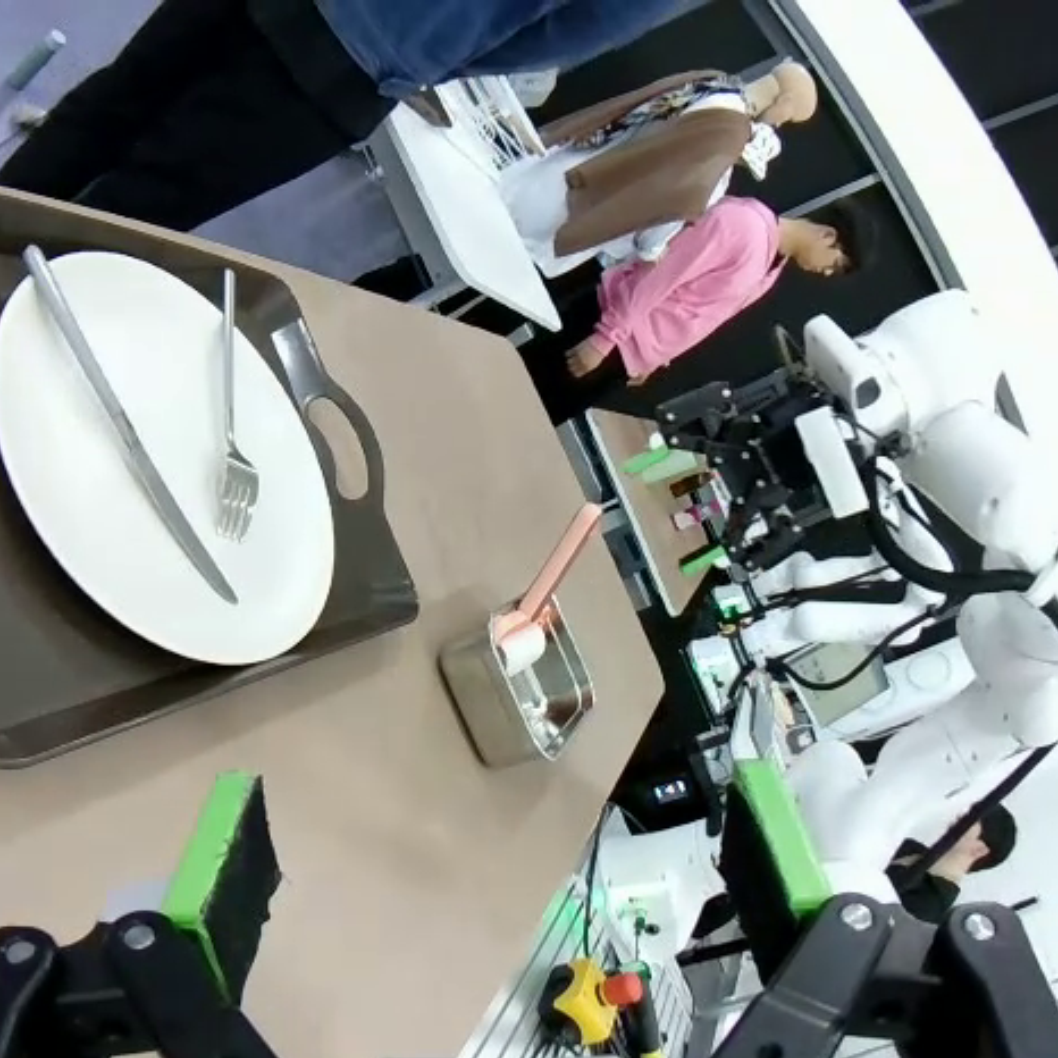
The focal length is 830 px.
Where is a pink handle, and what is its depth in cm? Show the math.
Location: (586, 521)
Edge pixels: (525, 613), (596, 505)
Size in the image = sqrt((596 - 525)^2 + (613 - 505)^2) = 129 px
True size: about 10.9 cm
Distance from the camera = focal length * true size / size in the image = 830 * 10.9 / 129 = 70.1 cm
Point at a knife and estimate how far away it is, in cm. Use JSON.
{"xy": [37, 262], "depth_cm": 36.6}
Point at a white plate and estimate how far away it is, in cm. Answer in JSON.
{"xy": [153, 330], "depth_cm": 45.9}
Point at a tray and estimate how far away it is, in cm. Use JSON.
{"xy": [30, 675], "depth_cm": 31.6}
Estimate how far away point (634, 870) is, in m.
1.081
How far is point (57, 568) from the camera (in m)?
0.353
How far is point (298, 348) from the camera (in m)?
0.599
